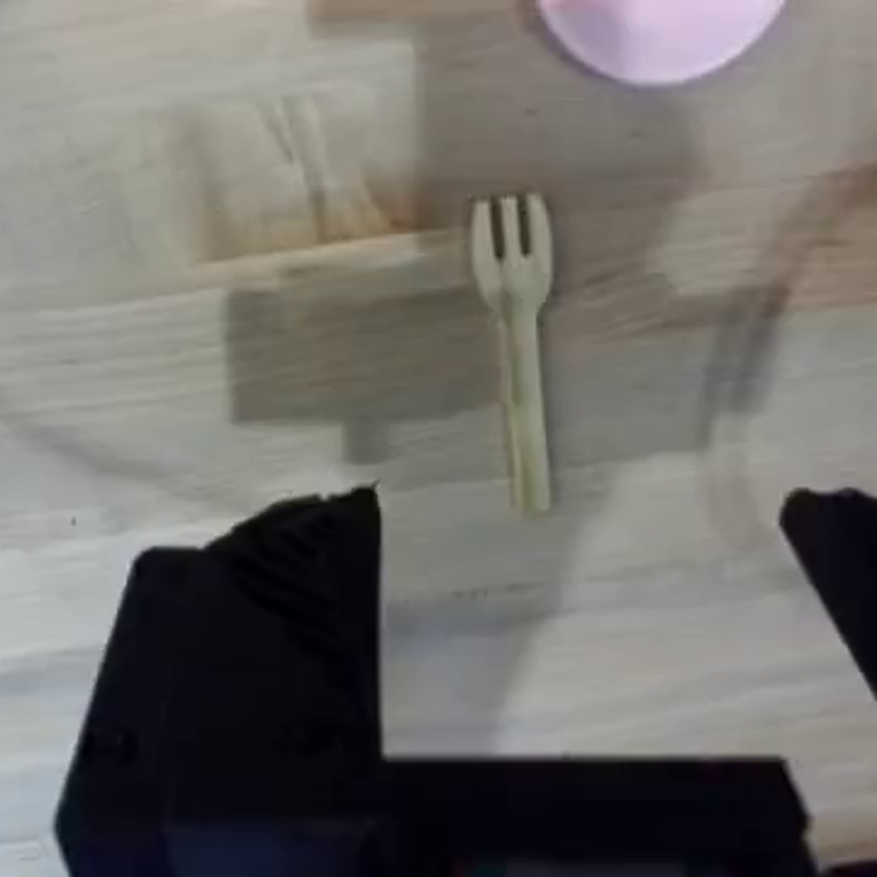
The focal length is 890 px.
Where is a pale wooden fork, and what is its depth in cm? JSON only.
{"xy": [517, 342], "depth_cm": 29.6}
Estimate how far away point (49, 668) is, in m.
0.336
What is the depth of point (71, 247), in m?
0.276
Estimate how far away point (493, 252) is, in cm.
28.4
